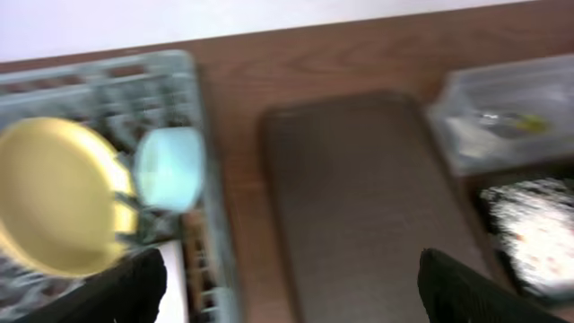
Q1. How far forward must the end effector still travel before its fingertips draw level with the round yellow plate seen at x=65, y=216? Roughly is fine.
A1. 8 inches.

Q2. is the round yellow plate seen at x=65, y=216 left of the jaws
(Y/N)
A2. Y.

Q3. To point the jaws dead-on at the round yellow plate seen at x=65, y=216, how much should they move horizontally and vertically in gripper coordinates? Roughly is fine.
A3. Left: 10 inches / down: 5 inches.

